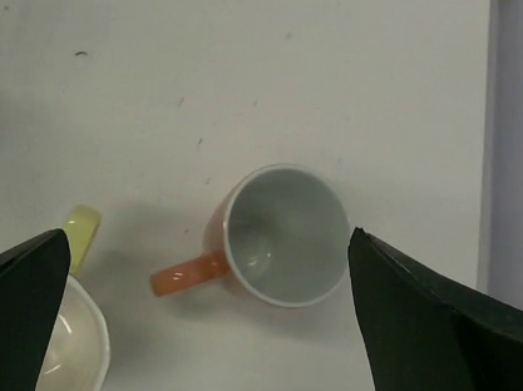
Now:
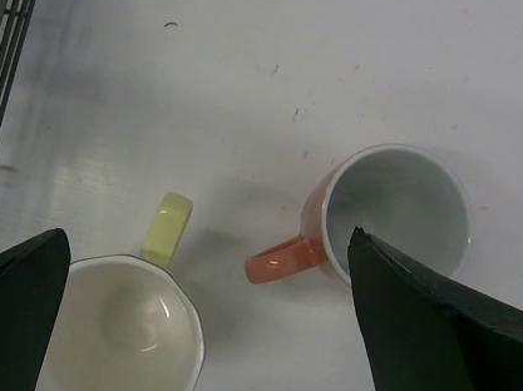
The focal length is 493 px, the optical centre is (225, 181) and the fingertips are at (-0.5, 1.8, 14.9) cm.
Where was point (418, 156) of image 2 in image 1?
[307, 175]
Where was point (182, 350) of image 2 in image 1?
[86, 365]
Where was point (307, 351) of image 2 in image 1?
[209, 369]
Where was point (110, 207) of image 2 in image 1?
[12, 227]
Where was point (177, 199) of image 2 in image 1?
[86, 210]
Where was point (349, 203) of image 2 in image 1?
[248, 225]
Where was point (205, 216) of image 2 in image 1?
[109, 237]
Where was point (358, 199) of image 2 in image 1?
[256, 221]
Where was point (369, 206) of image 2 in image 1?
[265, 228]
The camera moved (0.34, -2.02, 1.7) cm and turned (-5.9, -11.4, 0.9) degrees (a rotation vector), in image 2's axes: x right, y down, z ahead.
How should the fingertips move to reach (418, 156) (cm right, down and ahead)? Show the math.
In image 1: (307, 175)
Lens distortion: small
With the camera's turn undone = (307, 175) rotated by (5.9, 11.4, -0.9) degrees = (413, 120)
Shift in y = 120 - 156 = -36 px
Pixels from centre = 120 - 181 = -61 px
Depth = (focal length × move down - pixels from centre × move ahead) / shift = (493 × (-2.02) - (-61) × 1.7) / (-36) = (-995.86 - (-103.7)) / (-36) = -892.16 / (-36) = 24.8 cm
Right of the camera = (x - centre x) × depth / focal length = (418 - 225) × 24.8 / 493 = 9.7 cm
Down from the camera = (y - centre y) × depth / focal length = (156 - 181) × 24.8 / 493 = -1.3 cm
Offset = (right, down, depth) - fingertips = (9.7, -1.3, 24.8) - (-0.5, 1.8, 14.9) = (10.2, -3.1, 9.9) cm
Would closing now pinch that exact spot? no
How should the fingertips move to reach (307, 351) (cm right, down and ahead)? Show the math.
In image 1: (209, 369)
Lens distortion: small
With the camera's turn undone = (209, 369) rotated by (5.9, 11.4, -0.9) degrees = (309, 314)
Shift in y = 314 - 351 = -37 px
Pixels from centre = 314 - 181 = 133 px
Depth = (focal length × move down - pixels from centre × move ahead) / shift = (493 × (-2.02) - 133 × 1.7) / (-37) = (-995.86 - 226.1) / (-37) = -1221.96 / (-37) = 33.0 cm
Right of the camera = (x - centre x) × depth / focal length = (307 - 225) × 33.0 / 493 = 5.5 cm
Down from the camera = (y - centre y) × depth / focal length = (351 - 181) × 33.0 / 493 = 11.4 cm
Offset = (right, down, depth) - fingertips = (5.5, 11.4, 33.0) - (-0.5, 1.8, 14.9) = (6.0, 9.6, 18.1) cm
Would closing now pinch that exact spot? no
